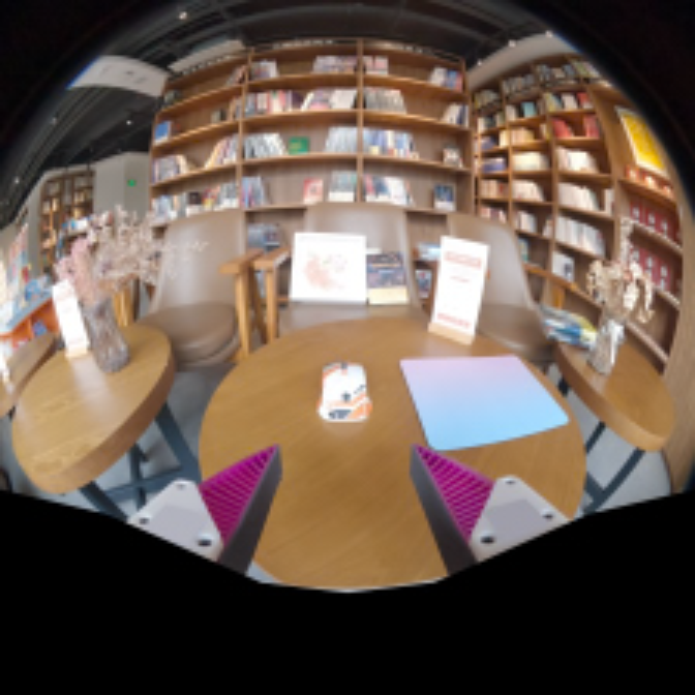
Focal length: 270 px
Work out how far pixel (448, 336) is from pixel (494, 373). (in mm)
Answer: Somewhere around 150 millimetres.
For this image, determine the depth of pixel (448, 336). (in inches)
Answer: Somewhere near 22.0 inches.
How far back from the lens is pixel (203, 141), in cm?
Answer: Somewhere near 146.3 centimetres.
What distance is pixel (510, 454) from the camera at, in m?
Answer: The depth is 0.281 metres.
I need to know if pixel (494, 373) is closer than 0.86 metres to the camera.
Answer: yes
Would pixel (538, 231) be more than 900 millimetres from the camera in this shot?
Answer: yes
